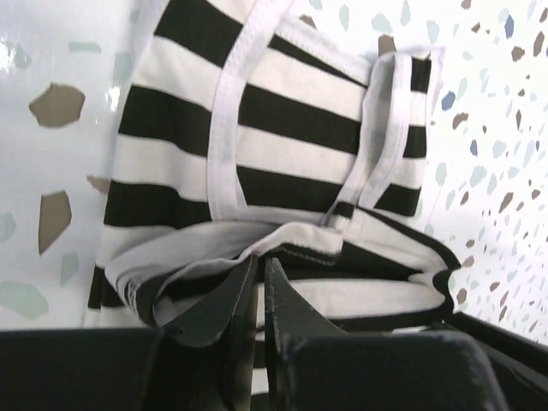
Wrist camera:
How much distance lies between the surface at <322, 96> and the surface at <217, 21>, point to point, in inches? 2.8 in.
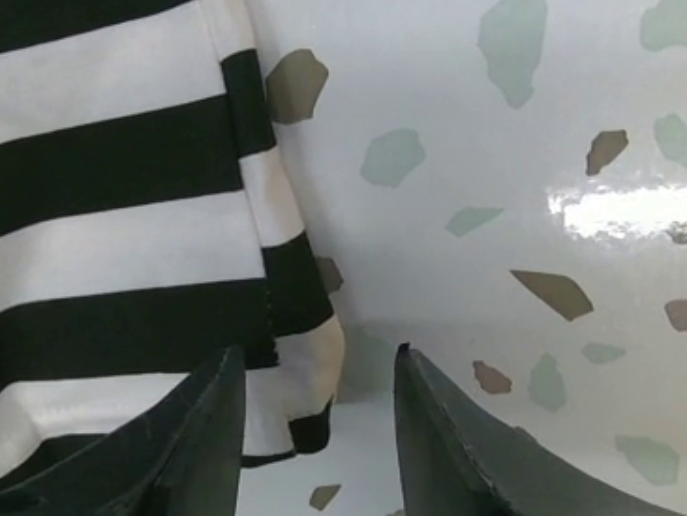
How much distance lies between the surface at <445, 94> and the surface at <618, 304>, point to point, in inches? 2.3 in.
